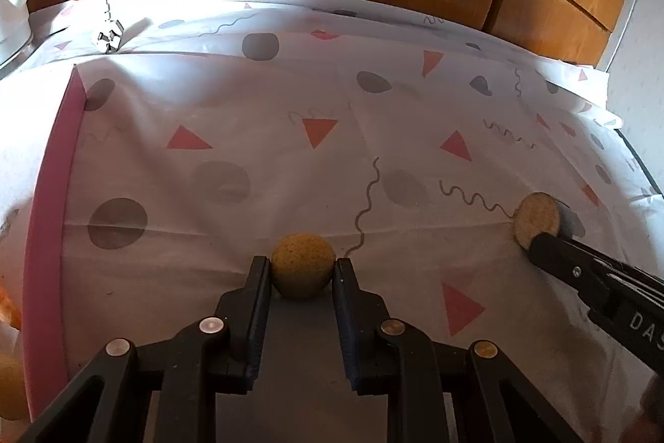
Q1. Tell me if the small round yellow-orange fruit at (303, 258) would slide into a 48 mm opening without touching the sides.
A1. Yep.

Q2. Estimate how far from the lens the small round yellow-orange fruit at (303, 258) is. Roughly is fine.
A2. ~0.11 m.

